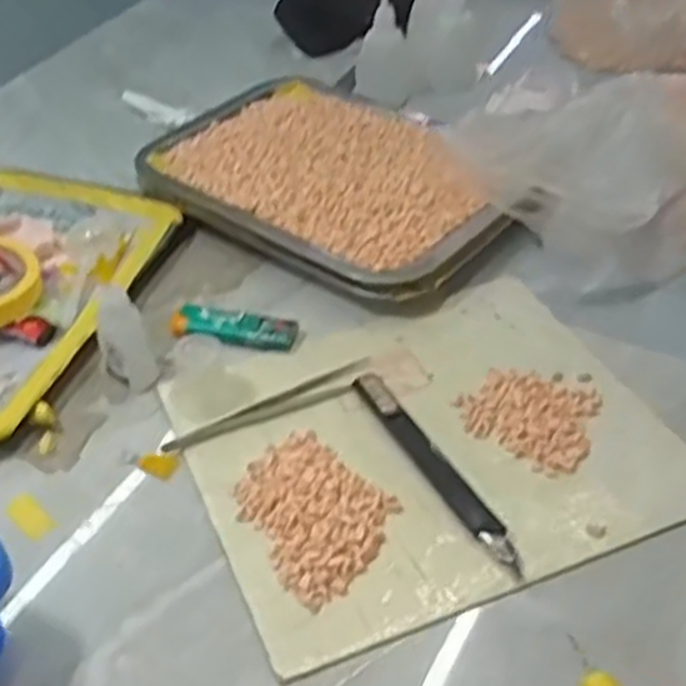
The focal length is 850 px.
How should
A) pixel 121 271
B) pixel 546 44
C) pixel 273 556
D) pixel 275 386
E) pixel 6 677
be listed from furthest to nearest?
pixel 546 44 → pixel 121 271 → pixel 275 386 → pixel 273 556 → pixel 6 677

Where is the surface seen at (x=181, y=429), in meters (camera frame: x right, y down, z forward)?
(-0.090, 0.048, 0.467)

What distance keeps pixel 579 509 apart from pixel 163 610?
0.683ft

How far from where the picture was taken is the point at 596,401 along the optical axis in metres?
0.481

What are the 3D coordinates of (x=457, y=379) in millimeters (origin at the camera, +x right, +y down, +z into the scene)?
(65, 21, 491)

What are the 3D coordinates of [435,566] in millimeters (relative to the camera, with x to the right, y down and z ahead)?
(43, 105, 402)

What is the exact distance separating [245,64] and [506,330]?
568 millimetres

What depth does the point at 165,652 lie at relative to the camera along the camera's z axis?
373 mm

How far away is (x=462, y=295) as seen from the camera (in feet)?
1.796

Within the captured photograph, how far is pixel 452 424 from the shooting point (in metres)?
0.471

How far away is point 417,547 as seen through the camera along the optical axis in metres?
0.410

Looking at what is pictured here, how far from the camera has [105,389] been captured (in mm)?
495

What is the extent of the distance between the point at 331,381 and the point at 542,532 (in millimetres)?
144

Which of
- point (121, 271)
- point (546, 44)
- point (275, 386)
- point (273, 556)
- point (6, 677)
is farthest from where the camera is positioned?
point (546, 44)

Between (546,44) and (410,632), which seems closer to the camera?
(410,632)

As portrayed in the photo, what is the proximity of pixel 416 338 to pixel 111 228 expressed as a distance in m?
0.229

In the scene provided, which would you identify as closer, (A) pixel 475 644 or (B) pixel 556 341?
(A) pixel 475 644

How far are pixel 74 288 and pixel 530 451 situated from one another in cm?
30.6

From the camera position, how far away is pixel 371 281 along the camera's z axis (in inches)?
20.68

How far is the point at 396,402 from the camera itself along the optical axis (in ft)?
1.559

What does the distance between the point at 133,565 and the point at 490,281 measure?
0.286m

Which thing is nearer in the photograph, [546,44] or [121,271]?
[121,271]

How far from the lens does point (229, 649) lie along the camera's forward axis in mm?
374
